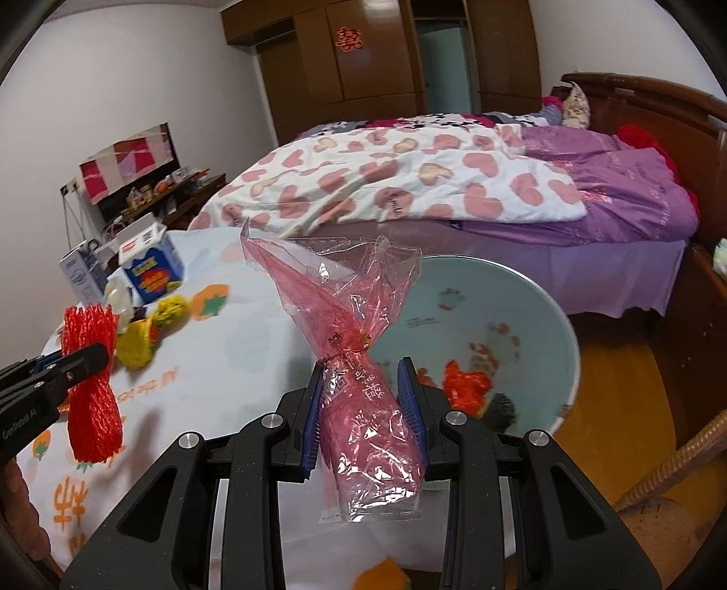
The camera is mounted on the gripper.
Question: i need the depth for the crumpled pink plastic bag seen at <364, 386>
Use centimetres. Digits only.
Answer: 9.7

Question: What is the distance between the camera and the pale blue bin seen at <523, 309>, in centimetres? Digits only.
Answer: 25.0

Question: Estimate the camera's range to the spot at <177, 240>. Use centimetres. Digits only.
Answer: 45.6

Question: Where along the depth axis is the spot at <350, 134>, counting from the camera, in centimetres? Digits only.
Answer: 110.0

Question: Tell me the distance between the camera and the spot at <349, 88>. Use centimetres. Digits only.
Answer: 254.5

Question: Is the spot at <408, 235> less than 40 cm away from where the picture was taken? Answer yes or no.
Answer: no

